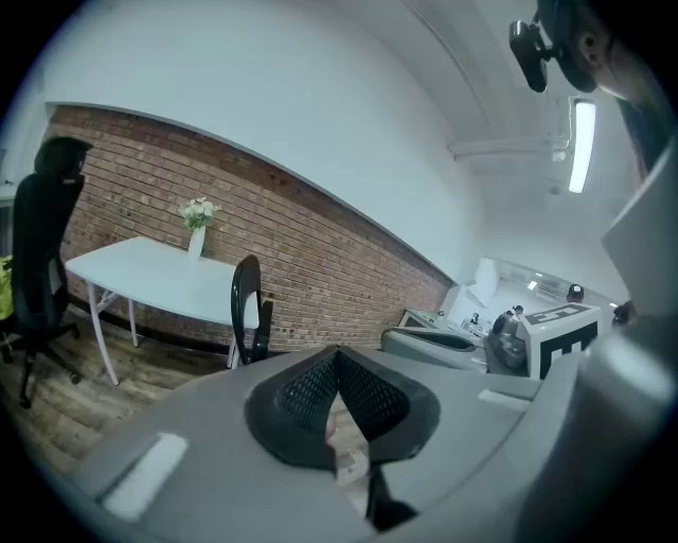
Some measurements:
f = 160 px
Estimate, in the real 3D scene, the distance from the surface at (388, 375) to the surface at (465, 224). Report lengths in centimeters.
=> 288.1 centimeters
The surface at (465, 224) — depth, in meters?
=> 2.058 meters
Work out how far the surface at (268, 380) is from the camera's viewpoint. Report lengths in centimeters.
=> 6.3 centimeters
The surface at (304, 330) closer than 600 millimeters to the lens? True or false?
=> false
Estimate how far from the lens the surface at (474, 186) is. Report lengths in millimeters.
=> 1963 millimeters
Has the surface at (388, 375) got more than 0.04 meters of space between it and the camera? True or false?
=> true
